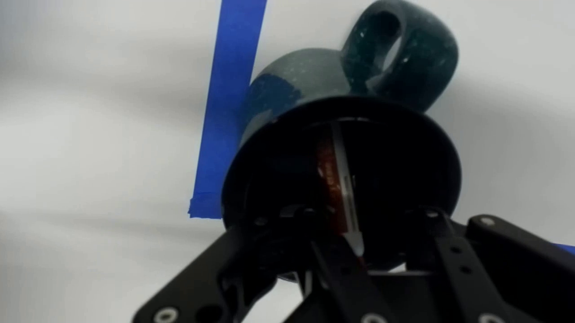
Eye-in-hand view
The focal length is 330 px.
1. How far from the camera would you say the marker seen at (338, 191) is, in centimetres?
15.1
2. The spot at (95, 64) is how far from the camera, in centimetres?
19.2
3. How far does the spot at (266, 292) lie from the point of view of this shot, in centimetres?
12.1
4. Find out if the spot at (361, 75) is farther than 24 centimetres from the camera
nope
